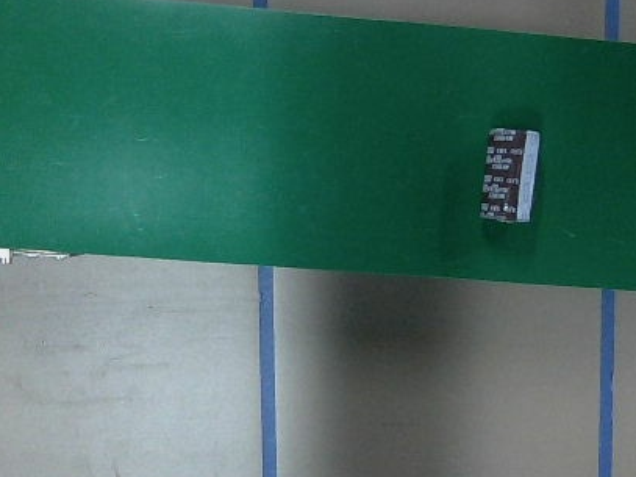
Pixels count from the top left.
please estimate depth for point [469, 215]
A rough figure will do. Answer in a sentence.
The camera is separated from point [469, 215] by 17 inches.
At what distance from the camera does point [535, 50] appear? A rough figure will do. Answer in a sentence.
Point [535, 50] sits 17 inches from the camera.
Give the depth of point [408, 129] relative to the camera. A rough figure will do. Answer in a sentence.
The picture puts point [408, 129] at a depth of 17 inches.
